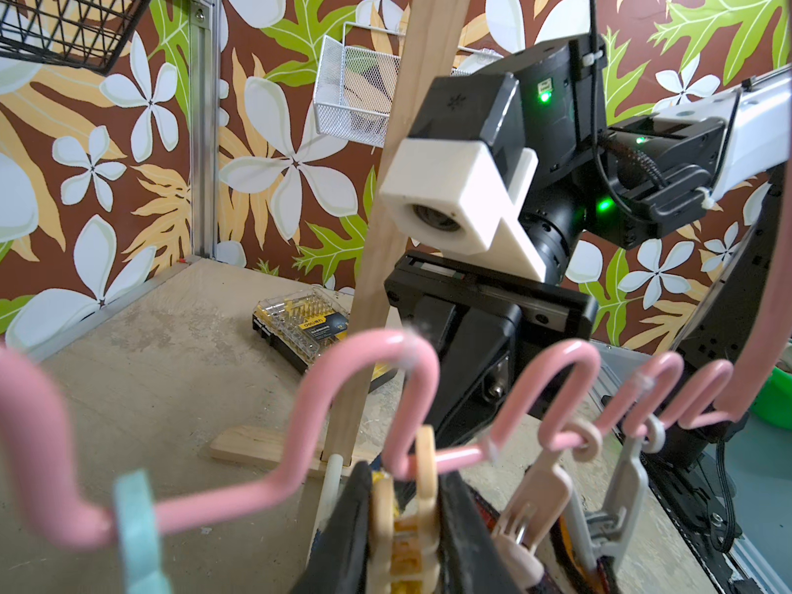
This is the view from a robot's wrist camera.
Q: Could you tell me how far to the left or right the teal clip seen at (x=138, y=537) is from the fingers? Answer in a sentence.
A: I need to move sideways to line up with the teal clip seen at (x=138, y=537), and the move is 1.6 inches to the left.
